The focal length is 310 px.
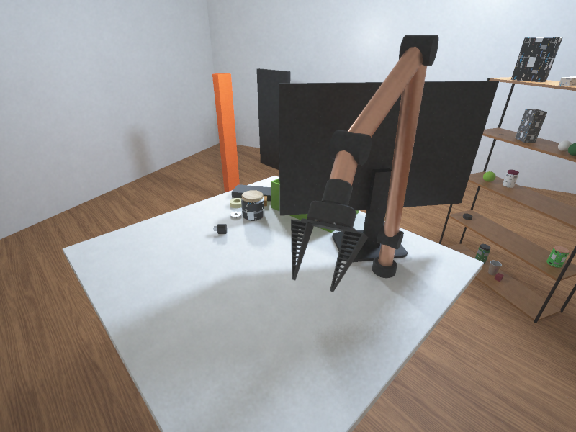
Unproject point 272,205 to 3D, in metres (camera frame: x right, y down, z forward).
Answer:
(-0.064, -0.043, 1.294)

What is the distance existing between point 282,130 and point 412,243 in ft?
1.990

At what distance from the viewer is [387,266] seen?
0.912m

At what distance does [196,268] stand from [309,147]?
1.633 ft

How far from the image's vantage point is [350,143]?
529 millimetres

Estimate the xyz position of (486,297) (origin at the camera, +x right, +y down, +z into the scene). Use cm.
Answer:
(132.5, 54.1, 207.6)

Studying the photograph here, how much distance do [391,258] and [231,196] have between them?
0.771m

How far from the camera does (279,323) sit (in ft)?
2.528

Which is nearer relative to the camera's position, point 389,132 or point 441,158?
point 389,132

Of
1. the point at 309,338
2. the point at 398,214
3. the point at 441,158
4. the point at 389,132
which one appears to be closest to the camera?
the point at 309,338

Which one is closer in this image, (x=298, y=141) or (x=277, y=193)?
(x=298, y=141)

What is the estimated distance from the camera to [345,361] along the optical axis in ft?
2.229

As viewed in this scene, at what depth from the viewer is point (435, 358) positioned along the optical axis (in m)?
1.672

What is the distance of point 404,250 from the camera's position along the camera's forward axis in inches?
40.46

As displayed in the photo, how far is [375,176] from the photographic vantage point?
907mm

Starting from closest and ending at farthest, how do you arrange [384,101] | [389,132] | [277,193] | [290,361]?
1. [384,101]
2. [290,361]
3. [389,132]
4. [277,193]

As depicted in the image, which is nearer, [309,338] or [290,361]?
[290,361]

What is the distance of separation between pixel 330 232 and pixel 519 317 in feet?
5.252

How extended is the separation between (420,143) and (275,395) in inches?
29.84

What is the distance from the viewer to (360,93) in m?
0.812

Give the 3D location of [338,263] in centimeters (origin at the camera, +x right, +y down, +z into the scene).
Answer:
(8.1, 7.7, 49.8)

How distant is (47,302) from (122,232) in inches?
54.84

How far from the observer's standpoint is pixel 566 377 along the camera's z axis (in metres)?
1.578
